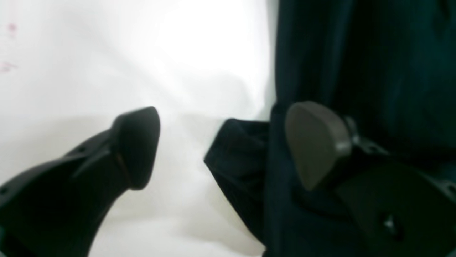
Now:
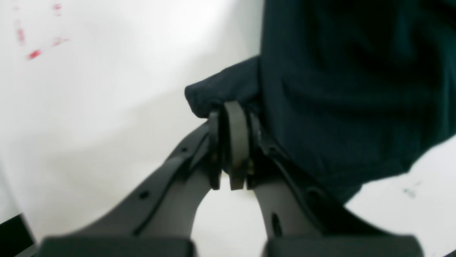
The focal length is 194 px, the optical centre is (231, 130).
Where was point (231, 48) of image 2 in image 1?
[215, 106]
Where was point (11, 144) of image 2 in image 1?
out of view
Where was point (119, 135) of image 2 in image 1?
hidden
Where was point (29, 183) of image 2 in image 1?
out of view
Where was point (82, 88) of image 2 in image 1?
[23, 125]
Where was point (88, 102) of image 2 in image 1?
[29, 142]
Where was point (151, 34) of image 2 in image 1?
[122, 75]
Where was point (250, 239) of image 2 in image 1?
out of view
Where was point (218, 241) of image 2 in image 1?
out of view
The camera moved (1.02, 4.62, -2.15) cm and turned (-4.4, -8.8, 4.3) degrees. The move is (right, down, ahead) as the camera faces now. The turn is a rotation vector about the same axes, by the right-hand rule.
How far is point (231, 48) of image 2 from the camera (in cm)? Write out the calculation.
In image 1: (215, 106)
Lens distortion: small
Corrected for the turn = (215, 106) rotated by (4.4, 8.8, -4.3) degrees = (242, 91)
Shift in y = 91 - 48 = 43 px
Pixels from centre = 91 - 130 = -39 px
Depth = (focal length * move down - pixels from centre * move ahead) / shift = (194 * 4.62 - (-39) * (-2.15)) / 43 = (896.28 - 83.85) / 43 = 812.43 / 43 = 18.9 cm
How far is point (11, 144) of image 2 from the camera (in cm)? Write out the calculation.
In image 1: out of view, so can't triangulate
Depth ≈ 29.3 cm
